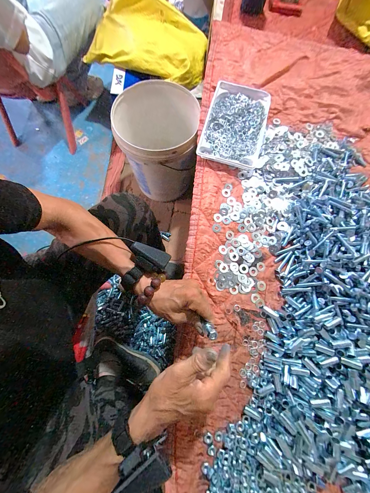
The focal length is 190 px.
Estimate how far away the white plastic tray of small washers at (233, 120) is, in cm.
50.8
